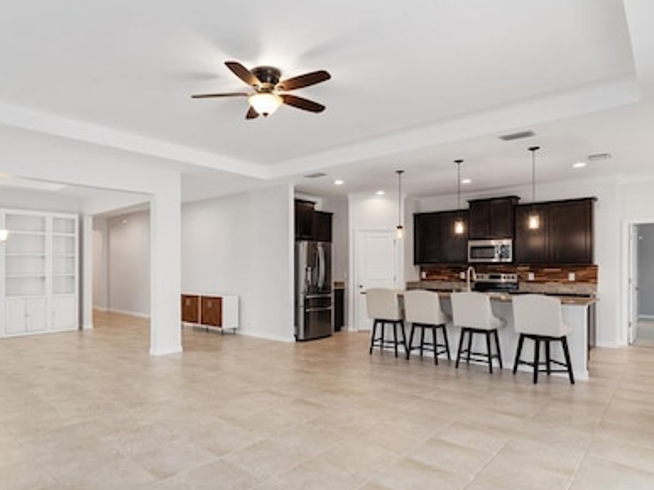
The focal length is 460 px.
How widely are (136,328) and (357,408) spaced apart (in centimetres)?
629

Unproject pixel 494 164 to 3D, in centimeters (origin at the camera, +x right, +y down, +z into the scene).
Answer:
(226, -109, 672)

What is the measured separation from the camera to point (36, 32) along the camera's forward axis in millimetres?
2909

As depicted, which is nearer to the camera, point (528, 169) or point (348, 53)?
point (348, 53)

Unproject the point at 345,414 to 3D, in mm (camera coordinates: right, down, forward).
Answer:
(141, 1450, 3918)

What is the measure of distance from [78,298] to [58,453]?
266 inches

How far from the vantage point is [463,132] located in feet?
16.7

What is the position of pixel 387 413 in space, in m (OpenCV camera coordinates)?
(0.50, 1.45, 3.99)

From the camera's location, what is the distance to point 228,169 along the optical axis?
21.5 ft

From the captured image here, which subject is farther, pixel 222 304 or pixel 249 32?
pixel 222 304

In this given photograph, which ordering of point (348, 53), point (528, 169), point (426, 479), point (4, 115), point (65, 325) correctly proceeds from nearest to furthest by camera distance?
point (426, 479)
point (348, 53)
point (4, 115)
point (528, 169)
point (65, 325)

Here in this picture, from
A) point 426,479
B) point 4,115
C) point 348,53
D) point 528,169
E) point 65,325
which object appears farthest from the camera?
point 65,325

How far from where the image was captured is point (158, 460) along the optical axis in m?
2.87

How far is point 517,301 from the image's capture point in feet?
17.5

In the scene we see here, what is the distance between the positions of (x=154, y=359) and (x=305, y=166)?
11.2ft

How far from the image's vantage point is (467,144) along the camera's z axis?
5.35 meters

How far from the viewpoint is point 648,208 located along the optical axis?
25.6 feet

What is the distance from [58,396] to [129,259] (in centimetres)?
730

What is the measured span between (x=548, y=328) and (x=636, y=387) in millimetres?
1052

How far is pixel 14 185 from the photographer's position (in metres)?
7.70

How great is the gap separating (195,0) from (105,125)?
9.02 feet

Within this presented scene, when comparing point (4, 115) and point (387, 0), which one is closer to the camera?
point (387, 0)

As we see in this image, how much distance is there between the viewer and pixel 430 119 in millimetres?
5071
